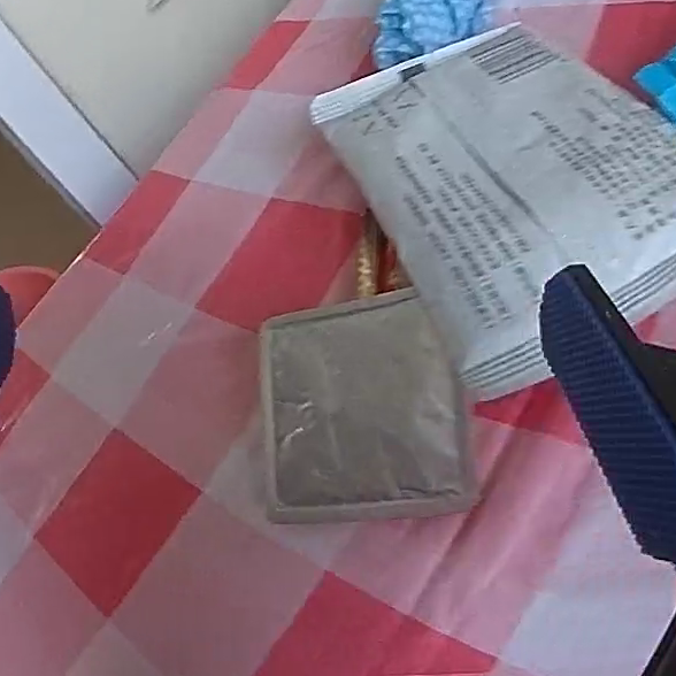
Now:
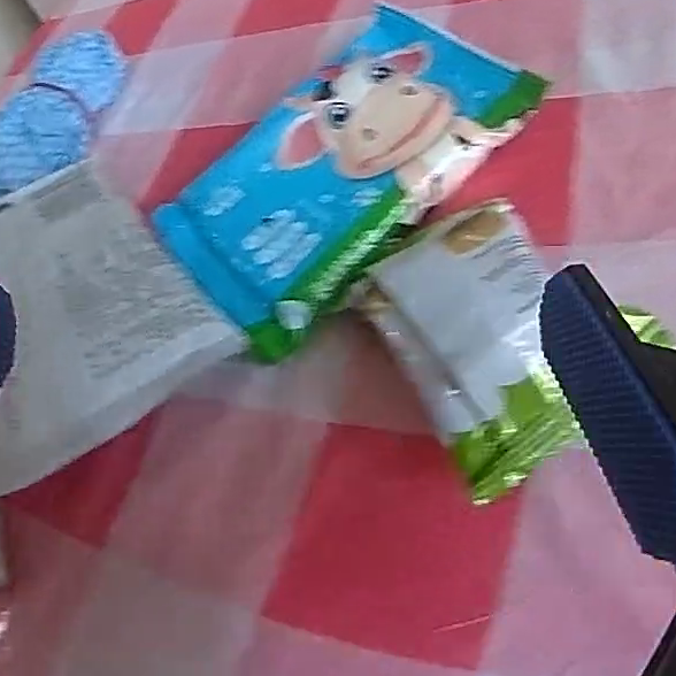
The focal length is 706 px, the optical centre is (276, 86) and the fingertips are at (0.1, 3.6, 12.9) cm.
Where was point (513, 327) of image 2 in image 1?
out of view
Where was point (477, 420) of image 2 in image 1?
out of view
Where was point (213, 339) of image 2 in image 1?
out of view
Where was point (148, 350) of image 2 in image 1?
out of view
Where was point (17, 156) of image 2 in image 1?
[429, 16]
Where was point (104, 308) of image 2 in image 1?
[618, 165]
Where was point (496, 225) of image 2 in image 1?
out of view
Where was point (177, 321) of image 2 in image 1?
out of view
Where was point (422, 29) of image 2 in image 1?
out of view
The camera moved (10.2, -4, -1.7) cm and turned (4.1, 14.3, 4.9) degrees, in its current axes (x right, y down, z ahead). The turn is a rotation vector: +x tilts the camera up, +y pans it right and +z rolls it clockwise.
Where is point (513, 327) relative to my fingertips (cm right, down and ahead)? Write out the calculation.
Same point in image 1: out of view, so can't triangulate
Depth: about 14.1 cm
Right of the camera: about 5.2 cm
Down from the camera: about 5.3 cm
From the fingertips = (right, down, depth) - fingertips = (5.2, 5.3, 14.1) - (0.1, 3.6, 12.9) = (5.1, 1.7, 1.2) cm
Is that point where the fingertips would close? no
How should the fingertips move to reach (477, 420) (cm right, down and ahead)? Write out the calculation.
Same point in image 1: out of view, so can't triangulate
Depth: about 13.6 cm
Right of the camera: about 4.4 cm
Down from the camera: about 7.2 cm
From the fingertips = (right, down, depth) - fingertips = (4.4, 7.2, 13.6) - (0.1, 3.6, 12.9) = (4.3, 3.6, 0.7) cm
Is that point where the fingertips would close? no
